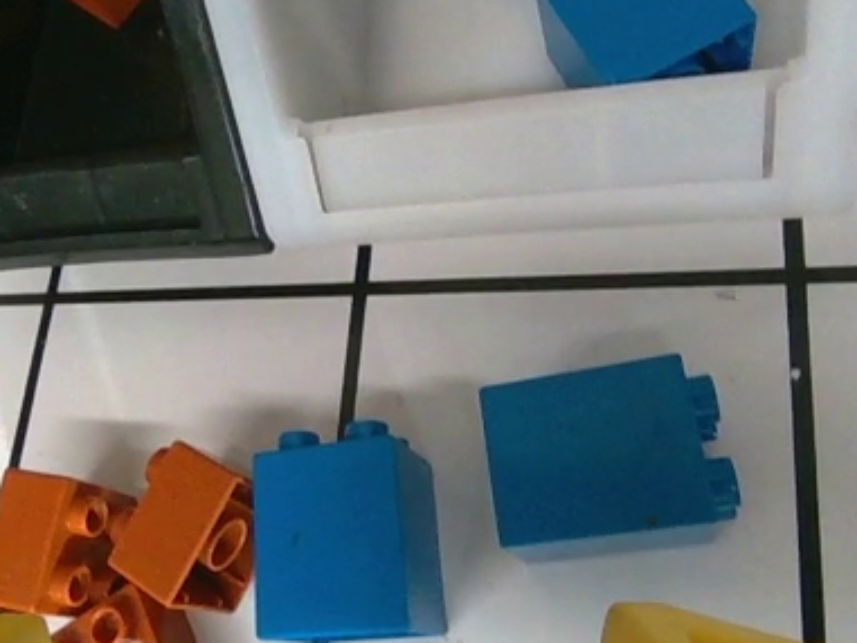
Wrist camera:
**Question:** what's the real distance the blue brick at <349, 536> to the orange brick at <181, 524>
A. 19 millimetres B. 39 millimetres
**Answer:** B

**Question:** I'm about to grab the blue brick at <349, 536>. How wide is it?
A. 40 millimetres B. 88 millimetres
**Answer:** A

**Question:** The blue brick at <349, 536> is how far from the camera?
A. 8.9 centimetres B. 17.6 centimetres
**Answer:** B

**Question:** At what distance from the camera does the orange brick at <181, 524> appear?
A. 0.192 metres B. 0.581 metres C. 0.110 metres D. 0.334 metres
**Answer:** A

